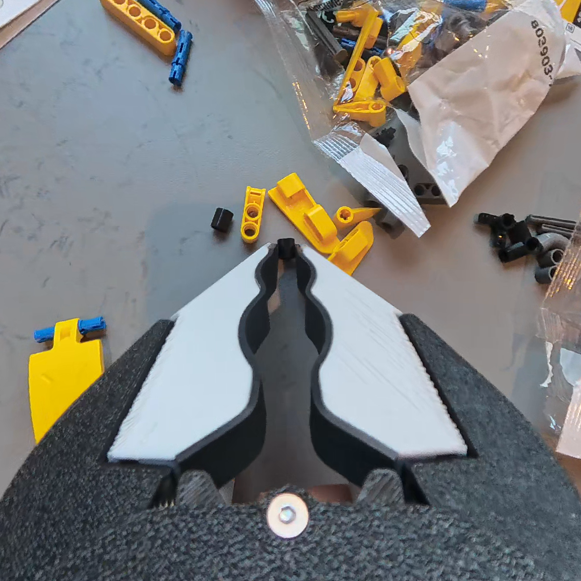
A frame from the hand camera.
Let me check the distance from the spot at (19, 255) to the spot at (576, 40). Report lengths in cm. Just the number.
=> 28.3
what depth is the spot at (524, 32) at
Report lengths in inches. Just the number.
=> 5.6
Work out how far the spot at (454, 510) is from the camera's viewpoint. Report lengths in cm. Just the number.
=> 5.7
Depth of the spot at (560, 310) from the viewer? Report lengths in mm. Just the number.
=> 160
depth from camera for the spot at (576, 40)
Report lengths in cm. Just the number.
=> 18.4
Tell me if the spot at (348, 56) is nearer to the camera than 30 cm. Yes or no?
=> Yes
